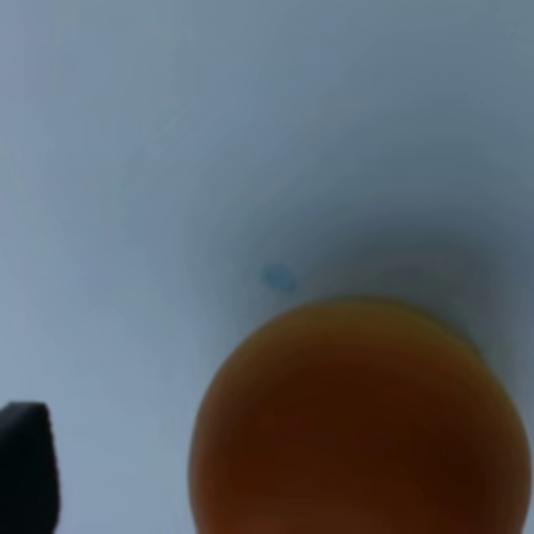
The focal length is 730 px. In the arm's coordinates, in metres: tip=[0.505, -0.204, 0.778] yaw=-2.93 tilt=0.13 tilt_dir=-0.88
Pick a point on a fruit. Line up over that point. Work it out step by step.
Fruit: pixel (359, 425)
Where the gripper would land: (341, 397)
Gap right in the image ≈ 0.003 m
Gap up in the image ≈ -0.004 m
Image right, in the arm's axes = (cos(yaw), sin(yaw)) = (cos(-2.93), sin(-2.93)) = (-0.978, -0.210)
Image up, in the arm's axes = (-sin(yaw), cos(yaw)) = (0.210, -0.978)
Move = gap right × image right + gap up × image up = 0.003 × (-0.978, -0.210) + (-0.004) × (0.210, -0.978) = (-0.004, 0.003) m
Goal = tip + move = (0.505, -0.204) + (-0.004, 0.003) = (0.501, -0.201) m
Distance to move = √((-0.004)² + 0.003²) = 0.005 m
Lined up before moving (within 0.02 m)? 0.005 < 0.02, so yes
